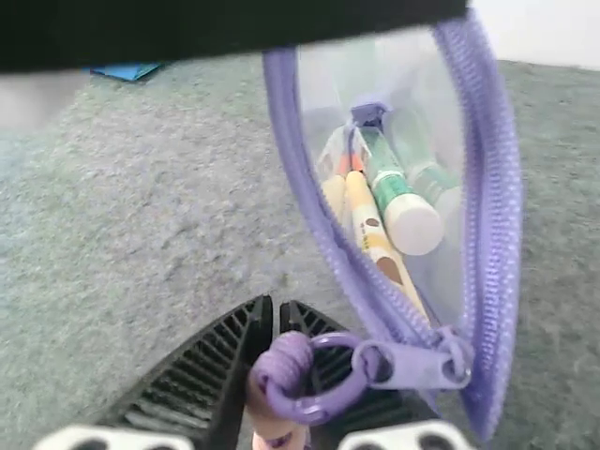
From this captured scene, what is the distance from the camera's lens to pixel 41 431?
252 millimetres

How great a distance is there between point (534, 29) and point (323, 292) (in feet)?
1.100

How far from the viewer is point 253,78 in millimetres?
483

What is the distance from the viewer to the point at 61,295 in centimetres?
31.7

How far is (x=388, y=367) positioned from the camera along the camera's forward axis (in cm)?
8.8

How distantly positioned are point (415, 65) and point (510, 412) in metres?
0.350

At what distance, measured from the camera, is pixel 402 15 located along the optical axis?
0.369 ft

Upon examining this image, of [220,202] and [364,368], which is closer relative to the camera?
[364,368]

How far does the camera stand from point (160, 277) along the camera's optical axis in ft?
1.035

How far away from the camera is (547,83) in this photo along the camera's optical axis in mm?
401

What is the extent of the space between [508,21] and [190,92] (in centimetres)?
34.0

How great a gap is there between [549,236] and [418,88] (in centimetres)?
20.3

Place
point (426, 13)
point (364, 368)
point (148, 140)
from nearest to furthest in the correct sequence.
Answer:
point (364, 368) < point (426, 13) < point (148, 140)

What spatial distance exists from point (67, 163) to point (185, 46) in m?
0.384

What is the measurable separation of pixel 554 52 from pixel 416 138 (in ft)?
0.573

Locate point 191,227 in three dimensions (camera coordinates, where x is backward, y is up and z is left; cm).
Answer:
(-34.4, -0.1, 9.6)

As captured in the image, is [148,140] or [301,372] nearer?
[301,372]

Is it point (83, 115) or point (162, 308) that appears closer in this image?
point (162, 308)

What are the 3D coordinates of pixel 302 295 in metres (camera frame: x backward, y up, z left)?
(-0.288, -0.048, 0.005)

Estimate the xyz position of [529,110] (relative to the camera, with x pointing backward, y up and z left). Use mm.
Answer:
(-380, 103, -197)

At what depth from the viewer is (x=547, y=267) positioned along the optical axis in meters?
0.276

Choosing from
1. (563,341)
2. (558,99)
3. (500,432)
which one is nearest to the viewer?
(500,432)

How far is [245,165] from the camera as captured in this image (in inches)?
15.20
